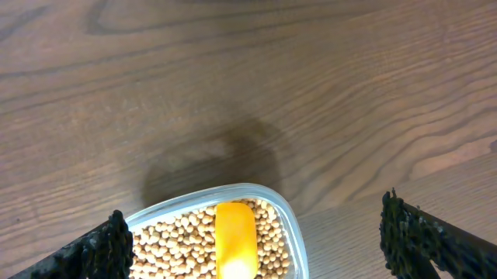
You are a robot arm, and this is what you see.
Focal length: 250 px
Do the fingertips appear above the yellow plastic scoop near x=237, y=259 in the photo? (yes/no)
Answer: Yes
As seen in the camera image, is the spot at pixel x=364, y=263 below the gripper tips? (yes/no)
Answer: Yes
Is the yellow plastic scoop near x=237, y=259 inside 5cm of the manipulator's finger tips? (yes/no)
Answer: No
